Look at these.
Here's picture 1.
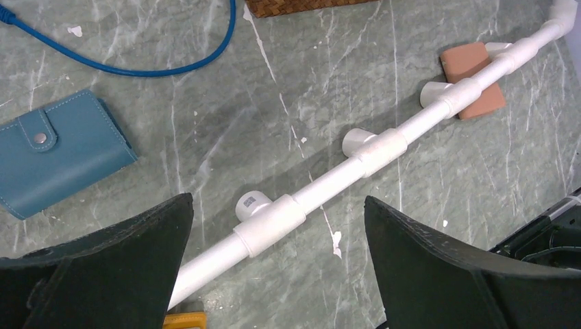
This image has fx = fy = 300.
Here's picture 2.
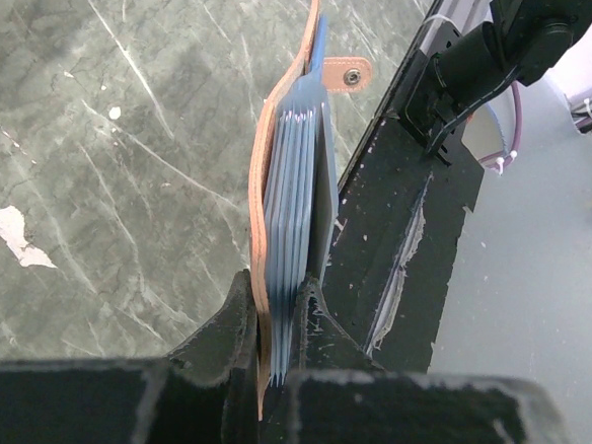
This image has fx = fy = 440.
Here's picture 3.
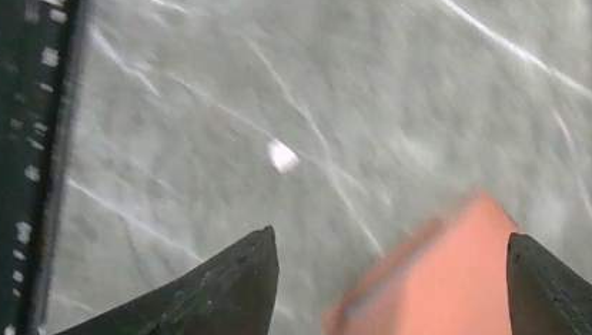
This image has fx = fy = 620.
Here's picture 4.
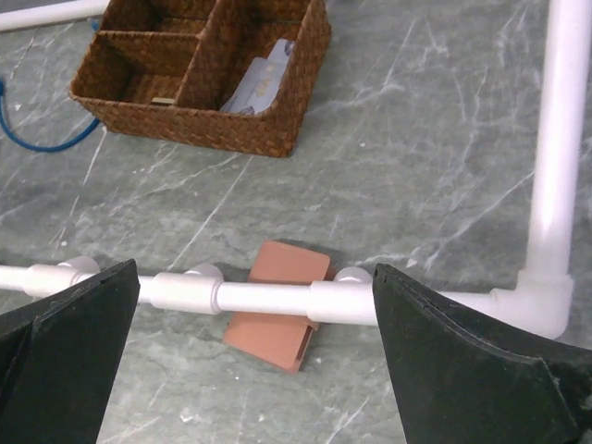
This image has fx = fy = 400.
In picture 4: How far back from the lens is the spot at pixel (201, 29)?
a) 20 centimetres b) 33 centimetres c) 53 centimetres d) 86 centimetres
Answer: c
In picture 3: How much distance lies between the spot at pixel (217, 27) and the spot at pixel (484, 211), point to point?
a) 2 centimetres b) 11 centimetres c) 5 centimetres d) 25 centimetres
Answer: b
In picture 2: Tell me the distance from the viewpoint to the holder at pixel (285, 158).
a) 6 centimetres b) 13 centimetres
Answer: b
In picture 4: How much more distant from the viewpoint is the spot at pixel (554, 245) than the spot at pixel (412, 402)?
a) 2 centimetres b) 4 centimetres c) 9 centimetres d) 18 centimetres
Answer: d
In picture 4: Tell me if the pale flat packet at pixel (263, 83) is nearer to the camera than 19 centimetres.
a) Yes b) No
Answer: b
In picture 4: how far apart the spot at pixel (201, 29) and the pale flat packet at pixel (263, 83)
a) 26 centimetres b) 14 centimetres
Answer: b
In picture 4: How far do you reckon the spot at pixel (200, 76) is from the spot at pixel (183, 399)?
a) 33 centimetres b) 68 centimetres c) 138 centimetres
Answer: a
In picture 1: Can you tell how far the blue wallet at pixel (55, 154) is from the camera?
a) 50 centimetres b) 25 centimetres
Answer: b
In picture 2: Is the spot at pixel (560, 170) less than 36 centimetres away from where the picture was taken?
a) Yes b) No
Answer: b
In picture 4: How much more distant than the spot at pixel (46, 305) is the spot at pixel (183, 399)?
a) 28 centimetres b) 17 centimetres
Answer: a
